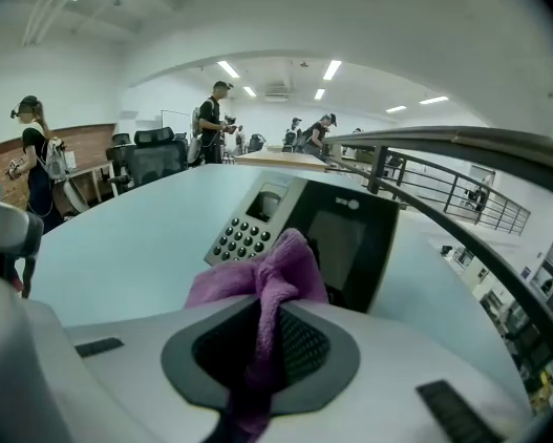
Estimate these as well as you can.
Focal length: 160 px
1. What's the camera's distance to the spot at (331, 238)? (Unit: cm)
It's 12.7 cm away.
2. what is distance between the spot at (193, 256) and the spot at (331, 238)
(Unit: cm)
approx 16.6 cm
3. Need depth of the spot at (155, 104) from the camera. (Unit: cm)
About 240.0 cm.
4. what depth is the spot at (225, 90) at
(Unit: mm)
I'd estimate 1645 mm.
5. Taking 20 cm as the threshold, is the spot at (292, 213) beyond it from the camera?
no
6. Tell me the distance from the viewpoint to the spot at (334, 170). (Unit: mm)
2098 mm.
